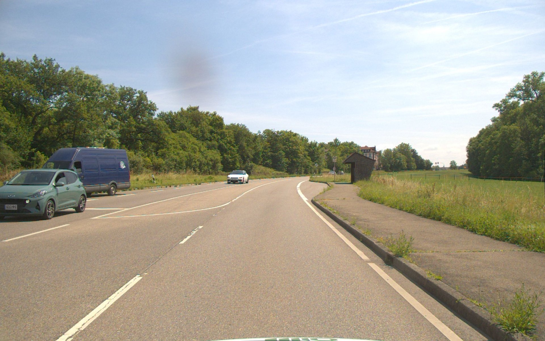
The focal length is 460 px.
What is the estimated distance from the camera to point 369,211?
15.0m

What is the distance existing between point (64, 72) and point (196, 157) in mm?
26577

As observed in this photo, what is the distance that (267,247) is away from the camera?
9.09 metres

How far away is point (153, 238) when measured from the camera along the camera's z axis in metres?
10.3

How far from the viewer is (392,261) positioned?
784cm

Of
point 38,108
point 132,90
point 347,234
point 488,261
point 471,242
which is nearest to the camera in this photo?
point 488,261

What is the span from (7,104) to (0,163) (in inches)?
337

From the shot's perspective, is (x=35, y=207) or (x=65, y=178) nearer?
(x=35, y=207)

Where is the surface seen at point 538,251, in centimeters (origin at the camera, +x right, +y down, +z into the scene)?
(429, 131, 753)

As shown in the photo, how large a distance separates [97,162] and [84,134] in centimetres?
2793

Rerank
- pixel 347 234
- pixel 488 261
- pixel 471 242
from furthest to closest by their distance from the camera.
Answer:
pixel 347 234 → pixel 471 242 → pixel 488 261

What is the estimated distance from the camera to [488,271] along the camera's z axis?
614cm

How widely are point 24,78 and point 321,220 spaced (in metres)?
44.0

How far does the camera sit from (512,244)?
825 cm

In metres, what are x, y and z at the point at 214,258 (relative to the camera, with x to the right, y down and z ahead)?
(-1.10, 1.51, 7.99)

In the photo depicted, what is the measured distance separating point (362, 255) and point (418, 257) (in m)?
1.27

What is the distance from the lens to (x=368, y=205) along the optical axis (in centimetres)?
1744

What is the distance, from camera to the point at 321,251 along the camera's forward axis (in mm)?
8845

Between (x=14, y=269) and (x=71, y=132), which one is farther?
(x=71, y=132)

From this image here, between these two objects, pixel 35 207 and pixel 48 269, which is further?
pixel 35 207

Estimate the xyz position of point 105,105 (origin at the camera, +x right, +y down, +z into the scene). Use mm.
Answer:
(-19736, -6820, 52701)

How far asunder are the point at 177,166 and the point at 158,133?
554 centimetres

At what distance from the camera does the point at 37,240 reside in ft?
32.6
